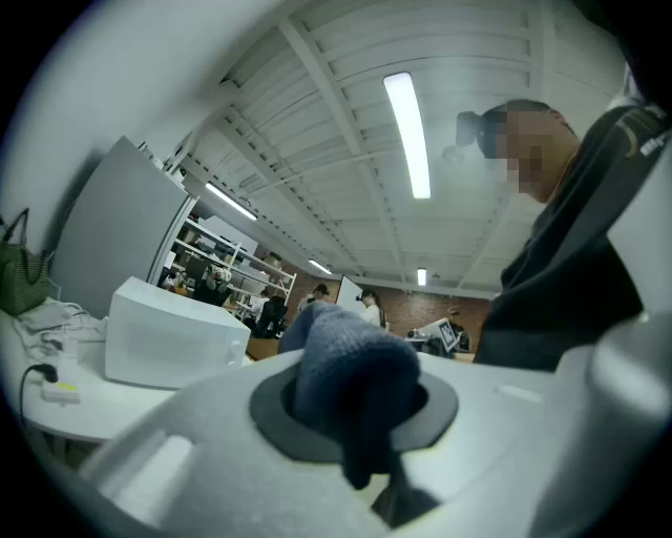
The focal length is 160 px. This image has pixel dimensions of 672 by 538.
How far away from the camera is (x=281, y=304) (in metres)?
2.821

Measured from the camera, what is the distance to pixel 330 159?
174.1cm

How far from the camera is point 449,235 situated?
2.365m

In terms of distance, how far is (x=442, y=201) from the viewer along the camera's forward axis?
1800mm

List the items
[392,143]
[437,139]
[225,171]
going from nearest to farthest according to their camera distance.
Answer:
[437,139] → [392,143] → [225,171]

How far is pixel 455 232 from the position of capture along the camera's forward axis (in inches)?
88.56

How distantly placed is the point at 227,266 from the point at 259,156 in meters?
2.214

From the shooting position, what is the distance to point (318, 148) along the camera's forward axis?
1.629m

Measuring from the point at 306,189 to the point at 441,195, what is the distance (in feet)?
6.520

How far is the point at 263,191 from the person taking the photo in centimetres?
265.1

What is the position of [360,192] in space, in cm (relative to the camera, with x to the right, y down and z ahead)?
(28.0, -105.8, 216.9)

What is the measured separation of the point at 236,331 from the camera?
44.3cm

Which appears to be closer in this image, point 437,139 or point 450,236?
point 437,139

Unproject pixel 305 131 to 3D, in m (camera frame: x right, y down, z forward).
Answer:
(-0.406, -1.494, 1.432)

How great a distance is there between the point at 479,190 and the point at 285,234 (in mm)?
4263

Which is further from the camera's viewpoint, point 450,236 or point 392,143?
point 450,236

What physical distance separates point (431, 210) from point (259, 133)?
2.512 m
